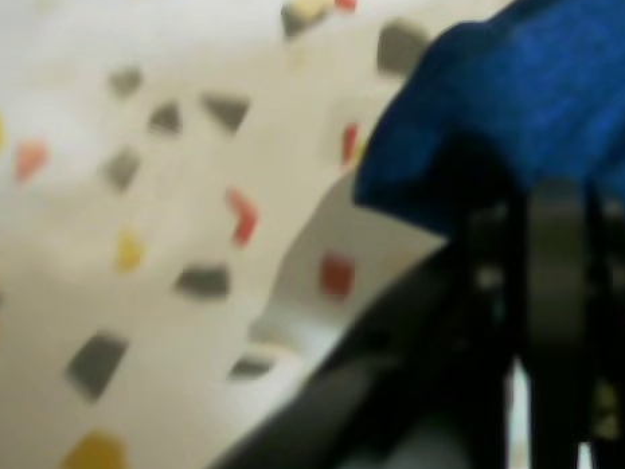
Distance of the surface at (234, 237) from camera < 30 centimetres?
Yes.
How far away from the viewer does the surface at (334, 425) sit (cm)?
7.5 centimetres.
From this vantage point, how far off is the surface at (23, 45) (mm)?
178 millimetres.
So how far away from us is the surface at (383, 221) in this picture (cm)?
16.9 centimetres.
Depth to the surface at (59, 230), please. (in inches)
6.7 inches.
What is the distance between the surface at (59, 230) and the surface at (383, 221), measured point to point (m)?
0.065 metres.
